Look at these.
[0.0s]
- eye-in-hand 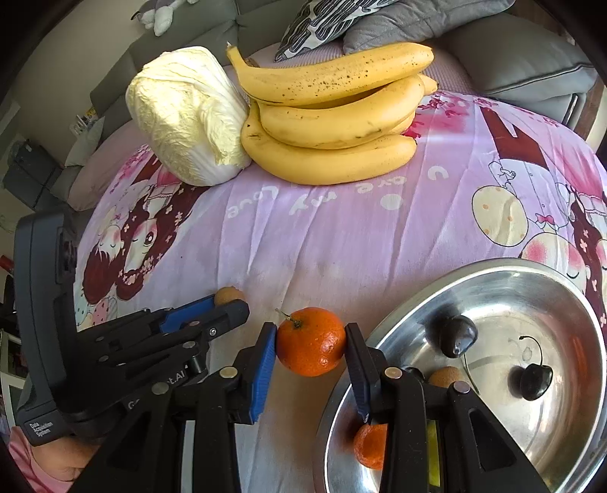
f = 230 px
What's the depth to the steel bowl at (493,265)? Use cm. 11.0
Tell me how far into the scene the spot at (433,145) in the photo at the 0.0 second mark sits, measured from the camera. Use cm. 19.0
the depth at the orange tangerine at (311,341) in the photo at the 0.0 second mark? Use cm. 10.3
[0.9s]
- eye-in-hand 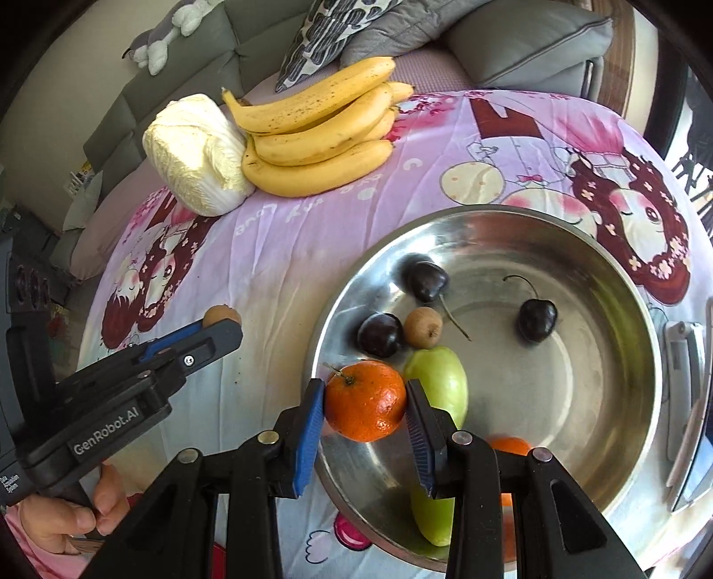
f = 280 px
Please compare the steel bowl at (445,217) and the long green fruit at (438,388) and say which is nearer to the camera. long green fruit
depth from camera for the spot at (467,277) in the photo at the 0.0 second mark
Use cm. 11.5
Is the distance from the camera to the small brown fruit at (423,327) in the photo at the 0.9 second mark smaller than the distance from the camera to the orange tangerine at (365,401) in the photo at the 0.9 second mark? no
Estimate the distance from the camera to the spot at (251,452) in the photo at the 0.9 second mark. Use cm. 7.1
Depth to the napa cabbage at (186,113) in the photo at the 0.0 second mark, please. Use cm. 14.0
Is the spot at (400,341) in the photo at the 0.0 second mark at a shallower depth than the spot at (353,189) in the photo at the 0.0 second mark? yes
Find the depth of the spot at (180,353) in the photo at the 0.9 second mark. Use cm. 11.1
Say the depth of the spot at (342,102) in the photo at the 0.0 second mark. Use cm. 16.7
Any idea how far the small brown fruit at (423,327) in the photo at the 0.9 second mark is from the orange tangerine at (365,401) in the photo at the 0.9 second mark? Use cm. 7.4
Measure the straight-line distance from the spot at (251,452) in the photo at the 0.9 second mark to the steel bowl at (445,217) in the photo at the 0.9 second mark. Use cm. 17.5
